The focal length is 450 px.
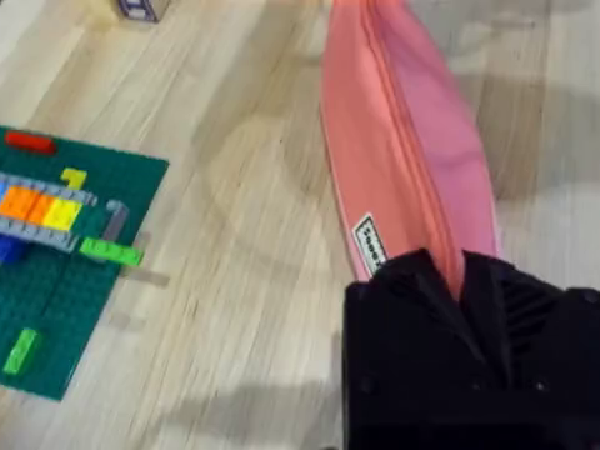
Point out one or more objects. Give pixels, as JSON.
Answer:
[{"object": "pink pencil pouch", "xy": [408, 163]}]

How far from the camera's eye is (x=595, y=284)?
263 millimetres

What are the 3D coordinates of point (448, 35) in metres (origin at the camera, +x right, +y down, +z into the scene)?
(0.117, -0.150, 0.354)

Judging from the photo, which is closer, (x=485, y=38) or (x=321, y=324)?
(x=321, y=324)

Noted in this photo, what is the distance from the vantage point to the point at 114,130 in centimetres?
34.3

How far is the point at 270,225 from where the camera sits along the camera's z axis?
11.82 inches

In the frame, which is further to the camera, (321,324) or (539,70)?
(539,70)

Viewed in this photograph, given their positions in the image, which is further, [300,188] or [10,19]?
[10,19]

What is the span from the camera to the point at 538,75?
0.331m

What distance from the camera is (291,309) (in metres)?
0.276

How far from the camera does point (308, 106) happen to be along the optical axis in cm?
33.7

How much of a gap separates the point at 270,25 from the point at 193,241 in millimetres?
193

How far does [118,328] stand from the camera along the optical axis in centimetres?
28.2

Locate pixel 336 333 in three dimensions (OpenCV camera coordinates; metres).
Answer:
(0.022, 0.064, 0.268)

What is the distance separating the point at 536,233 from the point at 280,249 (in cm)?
16.4

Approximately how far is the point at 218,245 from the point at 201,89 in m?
0.130

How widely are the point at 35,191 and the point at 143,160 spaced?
0.276 feet

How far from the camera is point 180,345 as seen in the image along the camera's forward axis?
274 millimetres
